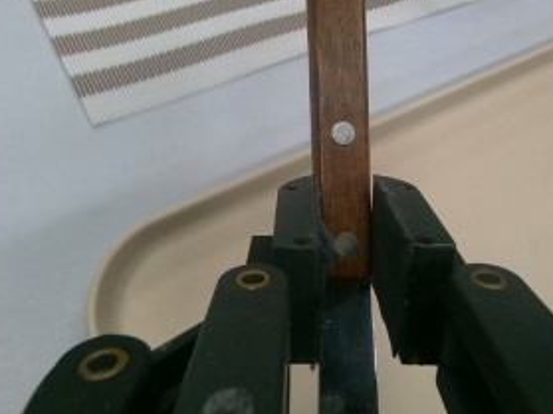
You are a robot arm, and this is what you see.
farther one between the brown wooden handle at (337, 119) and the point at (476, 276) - the brown wooden handle at (337, 119)
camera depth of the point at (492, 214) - 7.6 in
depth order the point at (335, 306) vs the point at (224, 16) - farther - the point at (224, 16)
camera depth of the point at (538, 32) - 9.8 in
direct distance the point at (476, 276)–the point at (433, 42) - 7.7 in
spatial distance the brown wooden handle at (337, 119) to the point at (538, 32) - 8.8 in
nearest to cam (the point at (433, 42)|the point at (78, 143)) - the point at (78, 143)
